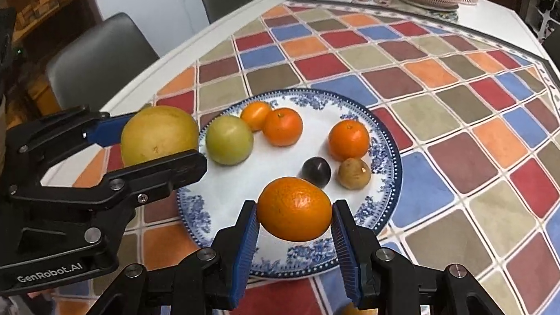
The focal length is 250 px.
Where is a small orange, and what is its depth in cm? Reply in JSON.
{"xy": [294, 209], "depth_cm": 10.7}
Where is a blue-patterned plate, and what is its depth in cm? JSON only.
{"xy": [210, 203], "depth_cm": 21.8}
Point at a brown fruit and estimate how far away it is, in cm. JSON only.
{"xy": [353, 174], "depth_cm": 20.4}
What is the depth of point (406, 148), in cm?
24.4
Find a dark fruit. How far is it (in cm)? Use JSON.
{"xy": [316, 170], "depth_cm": 21.4}
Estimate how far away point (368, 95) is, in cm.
30.6
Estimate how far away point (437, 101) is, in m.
0.289
